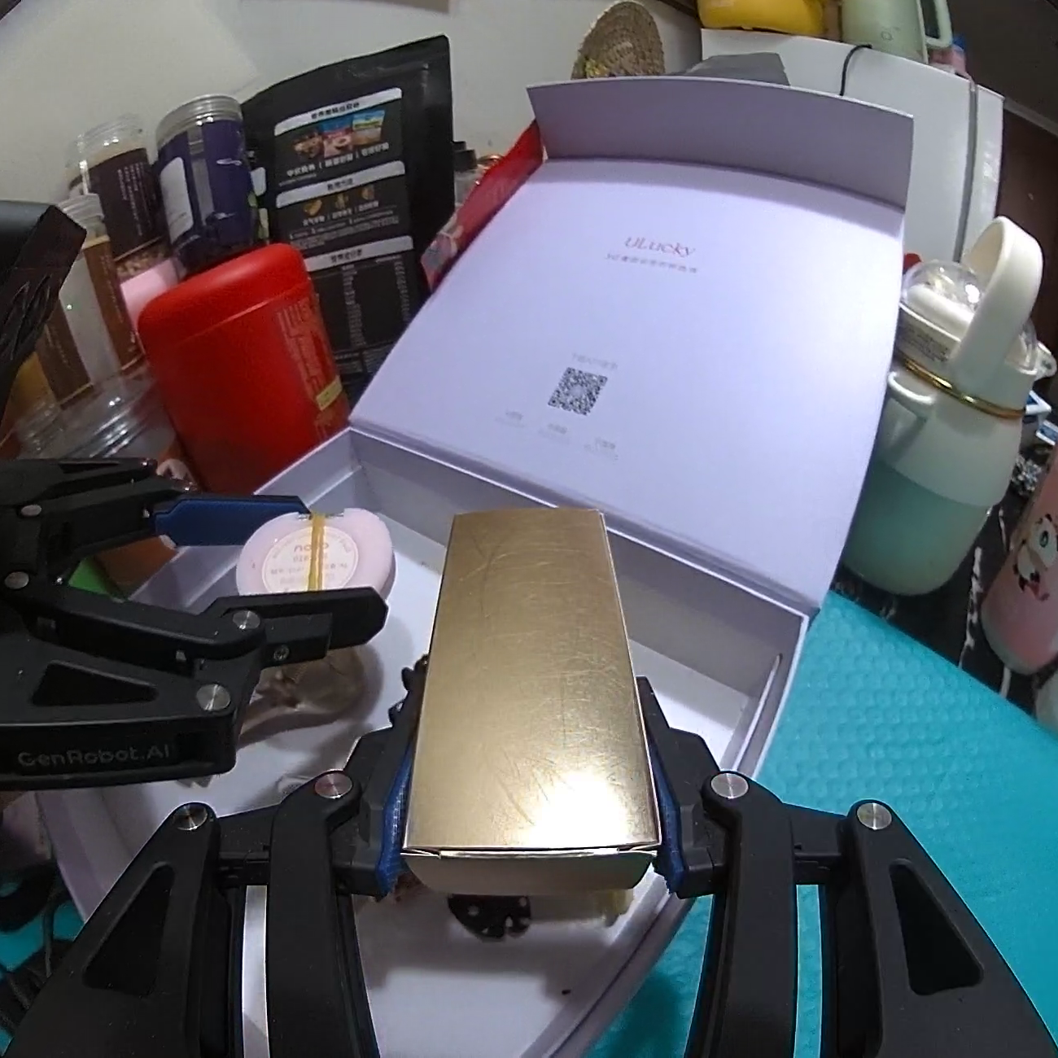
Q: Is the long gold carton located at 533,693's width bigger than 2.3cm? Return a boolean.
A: True
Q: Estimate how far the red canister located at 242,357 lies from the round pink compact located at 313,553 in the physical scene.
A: 12.4cm.
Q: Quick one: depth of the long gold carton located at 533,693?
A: 9.4cm.
